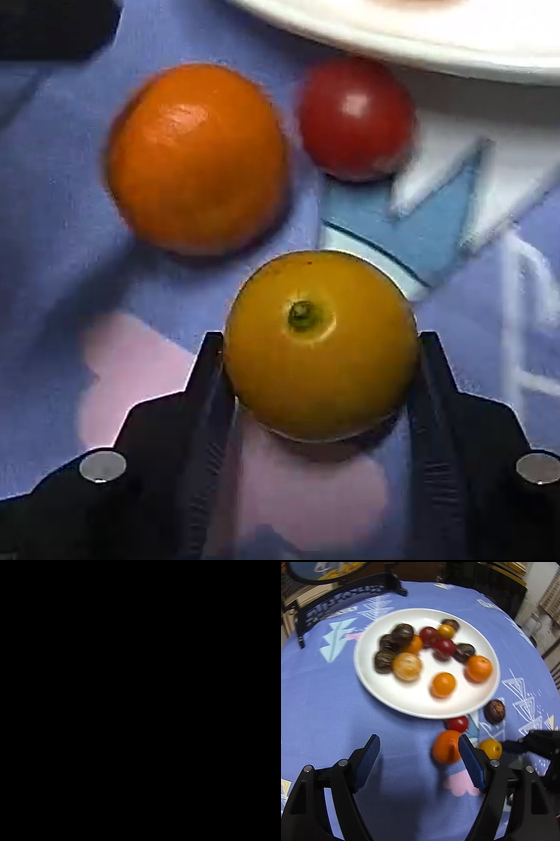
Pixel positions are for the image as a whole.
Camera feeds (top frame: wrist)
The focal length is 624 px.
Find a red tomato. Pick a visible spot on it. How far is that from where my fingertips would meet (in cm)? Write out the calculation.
Where the fingertips would meet: pixel (328, 364), depth: about 12.9 cm
Red tomato: pixel (356, 116), depth: about 13.8 cm
Forward = object depth - fingertip depth = 13.8 - 12.9 = 0.9 cm
Right of the fingertips: about 0.6 cm
Down from the fingertips: about -5.4 cm
Distance = sqrt(forward^2 + right^2 + down^2) = sqrt(0.9^2 + 0.6^2 + (-5.4)^2) = 5.5 cm
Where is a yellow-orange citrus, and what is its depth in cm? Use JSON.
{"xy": [320, 343], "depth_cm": 9.8}
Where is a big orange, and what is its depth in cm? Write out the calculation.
Pixel: (198, 156)
Opposite edges: (198, 63), (198, 258)
Span in the image = 258 - 63 = 195 px
True span: about 4.3 cm
Depth = focal length * true span / span in the image = 624 * 4.3 / 195 = 13.8 cm
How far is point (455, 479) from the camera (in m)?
0.079
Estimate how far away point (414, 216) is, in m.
0.149
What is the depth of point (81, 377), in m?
0.151
